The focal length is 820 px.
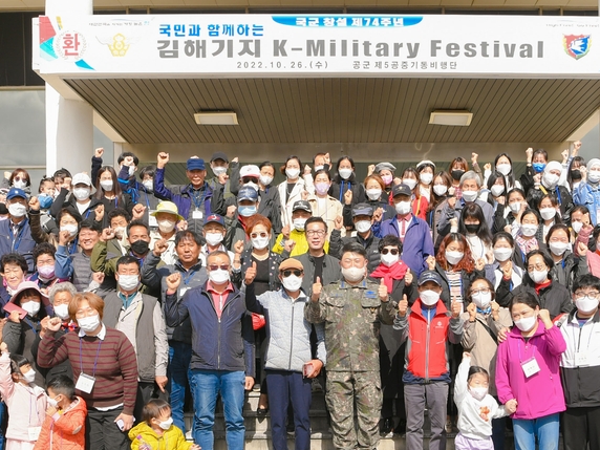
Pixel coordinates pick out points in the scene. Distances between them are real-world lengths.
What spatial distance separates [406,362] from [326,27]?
6.92m

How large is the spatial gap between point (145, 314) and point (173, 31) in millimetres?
6451

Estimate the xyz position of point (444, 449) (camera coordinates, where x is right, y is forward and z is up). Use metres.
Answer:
(1.25, 7.03, -1.95)

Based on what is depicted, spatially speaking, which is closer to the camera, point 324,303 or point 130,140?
point 324,303

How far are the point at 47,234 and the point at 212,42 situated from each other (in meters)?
4.56

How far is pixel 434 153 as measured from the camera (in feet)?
60.2

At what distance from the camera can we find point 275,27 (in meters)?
12.7

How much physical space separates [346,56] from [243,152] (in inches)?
244

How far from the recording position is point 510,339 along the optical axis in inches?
267

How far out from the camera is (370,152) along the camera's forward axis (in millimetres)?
18530

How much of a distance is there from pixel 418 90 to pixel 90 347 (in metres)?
8.87

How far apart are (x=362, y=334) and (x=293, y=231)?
2078 mm

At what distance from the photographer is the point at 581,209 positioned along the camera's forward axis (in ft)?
28.5

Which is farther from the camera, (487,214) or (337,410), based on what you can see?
(487,214)

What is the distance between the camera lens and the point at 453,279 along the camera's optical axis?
7603 millimetres

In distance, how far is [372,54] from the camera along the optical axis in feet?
41.4

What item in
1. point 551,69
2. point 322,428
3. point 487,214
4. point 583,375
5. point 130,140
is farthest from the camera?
point 130,140

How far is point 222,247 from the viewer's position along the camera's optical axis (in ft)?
26.6

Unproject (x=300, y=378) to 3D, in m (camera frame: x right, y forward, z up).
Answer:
(0.01, 7.18, -1.34)

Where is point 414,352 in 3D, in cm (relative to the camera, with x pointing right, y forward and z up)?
(101, 715, -112)

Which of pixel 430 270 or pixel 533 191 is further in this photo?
pixel 533 191

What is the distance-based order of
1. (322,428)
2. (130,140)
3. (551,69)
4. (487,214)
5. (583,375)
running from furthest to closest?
(130,140) → (551,69) → (487,214) → (322,428) → (583,375)

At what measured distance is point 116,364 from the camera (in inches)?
267
